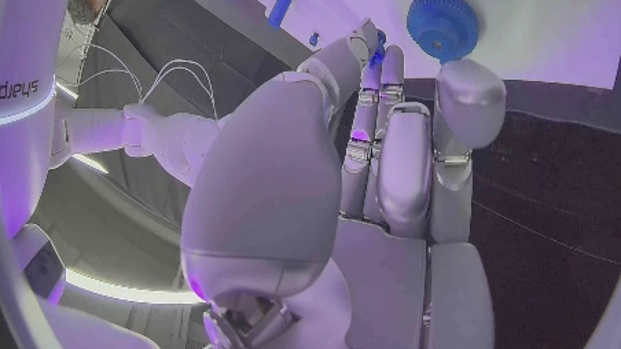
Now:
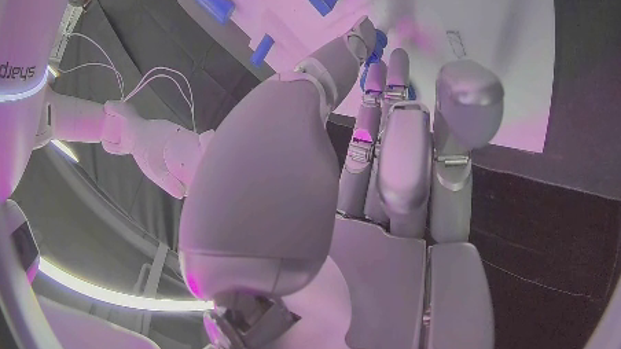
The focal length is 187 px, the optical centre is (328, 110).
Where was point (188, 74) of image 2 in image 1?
[208, 68]
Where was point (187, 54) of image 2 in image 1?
[205, 48]
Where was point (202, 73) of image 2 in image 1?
[222, 65]
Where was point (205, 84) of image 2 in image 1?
[226, 75]
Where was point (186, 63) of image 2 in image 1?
[204, 58]
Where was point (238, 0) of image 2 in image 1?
out of view
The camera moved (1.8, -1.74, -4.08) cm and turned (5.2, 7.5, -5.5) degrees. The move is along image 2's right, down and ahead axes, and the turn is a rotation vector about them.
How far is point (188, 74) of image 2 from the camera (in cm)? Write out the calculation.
Match in image 1: (208, 68)
Lens distortion: too large to triangulate
Depth by eye: about 93.2 cm
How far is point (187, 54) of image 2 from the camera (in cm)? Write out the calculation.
Match in image 1: (205, 48)
Lens distortion: too large to triangulate
Depth by eye: about 92.3 cm
